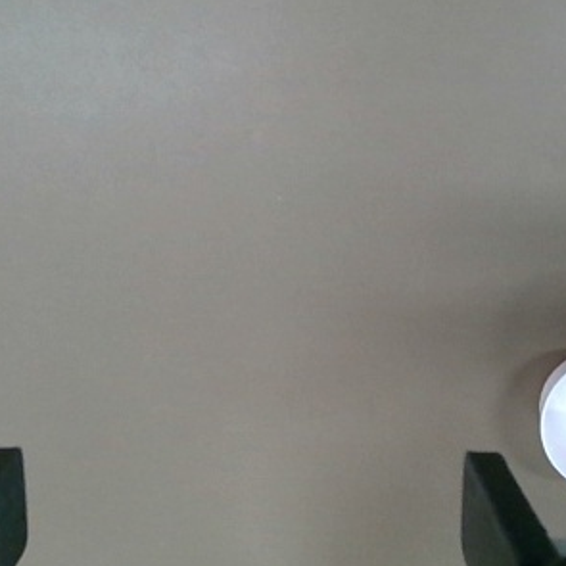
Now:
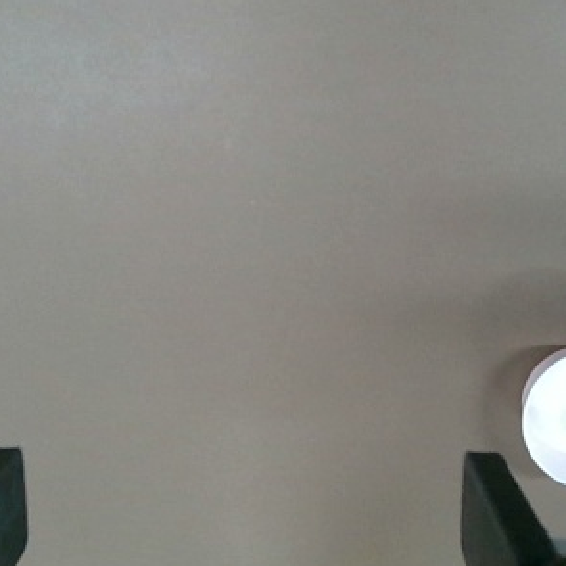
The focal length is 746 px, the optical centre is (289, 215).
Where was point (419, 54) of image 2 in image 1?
[449, 56]
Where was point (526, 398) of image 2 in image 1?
[544, 401]
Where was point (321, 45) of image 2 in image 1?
[352, 43]
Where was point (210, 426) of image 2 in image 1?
[229, 419]
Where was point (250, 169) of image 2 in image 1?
[277, 165]
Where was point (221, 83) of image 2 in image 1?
[252, 78]
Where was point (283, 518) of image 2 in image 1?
[298, 513]
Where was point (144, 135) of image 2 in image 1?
[174, 128]
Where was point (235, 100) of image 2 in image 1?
[265, 96]
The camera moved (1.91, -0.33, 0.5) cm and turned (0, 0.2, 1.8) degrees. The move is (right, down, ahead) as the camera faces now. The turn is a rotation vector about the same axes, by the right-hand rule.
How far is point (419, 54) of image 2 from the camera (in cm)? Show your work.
Same point in image 1: (449, 56)
Lens distortion: small
Without the rotation = (449, 56) rotated by (0, -0.2, -1.8) degrees = (441, 51)
Shift in x = 441 - 419 = 22 px
Pixels from centre = 441 - 289 = 152 px
Depth = (focal length · move right - pixels from centre · move ahead) / shift = (746 · 1.91 - 152 · 0.5) / 22 = (1424.86 - 76) / 22 = 1348.86 / 22 = 61.3 cm
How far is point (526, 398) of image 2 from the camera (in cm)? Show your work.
Same point in image 1: (544, 401)
Lens distortion: small
Without the rotation = (544, 401) rotated by (0, -0.2, -1.8) degrees = (547, 393)
Shift in x = 547 - 526 = 21 px
Pixels from centre = 547 - 289 = 258 px
Depth = (focal length · move right - pixels from centre · move ahead) / shift = (746 · 1.91 - 258 · 0.5) / 21 = (1424.86 - 129) / 21 = 1295.86 / 21 = 61.7 cm
